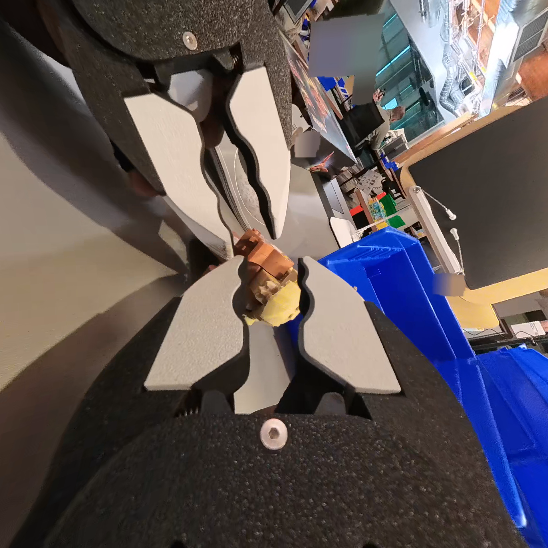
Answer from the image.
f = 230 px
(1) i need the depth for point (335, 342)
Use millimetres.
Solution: 76 millimetres.
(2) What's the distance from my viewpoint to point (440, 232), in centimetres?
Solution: 46.1 centimetres.
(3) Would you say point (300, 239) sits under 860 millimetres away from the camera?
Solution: Yes.
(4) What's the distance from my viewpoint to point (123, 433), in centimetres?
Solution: 5.2 centimetres.
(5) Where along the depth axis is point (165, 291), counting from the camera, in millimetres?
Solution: 163 millimetres.
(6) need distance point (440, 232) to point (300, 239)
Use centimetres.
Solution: 31.5 centimetres.
